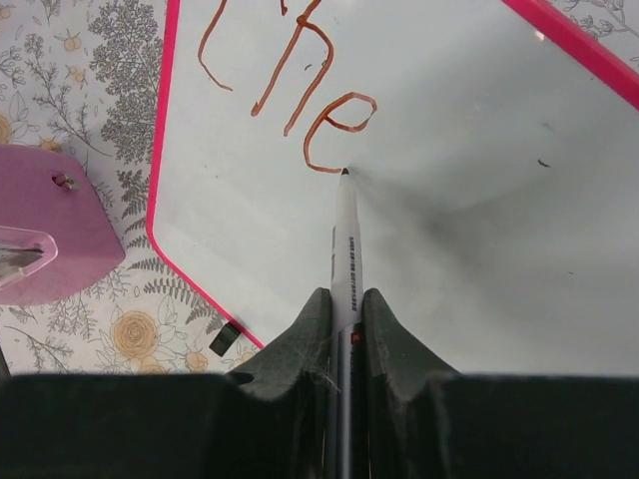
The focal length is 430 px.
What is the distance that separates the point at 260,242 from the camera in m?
0.253

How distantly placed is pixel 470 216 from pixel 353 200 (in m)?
0.045

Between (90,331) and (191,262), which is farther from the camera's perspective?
(90,331)

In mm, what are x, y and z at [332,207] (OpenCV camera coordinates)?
(7, -15, 201)

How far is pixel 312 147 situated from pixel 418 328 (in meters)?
0.102

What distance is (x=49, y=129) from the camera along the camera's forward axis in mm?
385

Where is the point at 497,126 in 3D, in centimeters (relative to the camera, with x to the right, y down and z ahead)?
(5.9, -3.7, 13.8)

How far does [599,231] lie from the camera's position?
0.450ft

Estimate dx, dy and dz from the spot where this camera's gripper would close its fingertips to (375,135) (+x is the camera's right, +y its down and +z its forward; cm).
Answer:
(1.2, -6.1, 1.8)

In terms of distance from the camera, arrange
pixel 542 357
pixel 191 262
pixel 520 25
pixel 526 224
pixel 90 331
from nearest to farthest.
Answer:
pixel 520 25
pixel 526 224
pixel 542 357
pixel 191 262
pixel 90 331

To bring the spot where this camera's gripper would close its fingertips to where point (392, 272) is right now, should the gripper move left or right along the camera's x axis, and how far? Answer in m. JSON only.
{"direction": "right", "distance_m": 0.025}

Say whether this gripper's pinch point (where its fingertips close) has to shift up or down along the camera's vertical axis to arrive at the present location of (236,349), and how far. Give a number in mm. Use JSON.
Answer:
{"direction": "down", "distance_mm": 70}

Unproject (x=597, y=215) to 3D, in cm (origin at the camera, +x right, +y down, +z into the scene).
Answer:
(9.1, -0.8, 13.5)

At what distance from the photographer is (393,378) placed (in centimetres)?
7.2

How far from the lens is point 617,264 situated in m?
0.140

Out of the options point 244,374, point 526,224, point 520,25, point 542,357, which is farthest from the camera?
point 542,357

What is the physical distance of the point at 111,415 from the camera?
0.109 feet

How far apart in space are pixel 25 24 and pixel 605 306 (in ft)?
1.582

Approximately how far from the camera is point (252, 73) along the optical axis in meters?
0.186

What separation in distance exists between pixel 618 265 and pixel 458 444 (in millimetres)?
143

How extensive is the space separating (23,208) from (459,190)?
285 mm

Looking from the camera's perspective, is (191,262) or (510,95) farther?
(191,262)

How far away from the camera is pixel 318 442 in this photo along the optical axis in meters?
0.082

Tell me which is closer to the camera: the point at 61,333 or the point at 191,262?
the point at 191,262

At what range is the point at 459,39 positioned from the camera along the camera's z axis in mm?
131

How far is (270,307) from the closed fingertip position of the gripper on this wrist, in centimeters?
15.2

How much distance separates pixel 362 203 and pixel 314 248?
5.0 centimetres
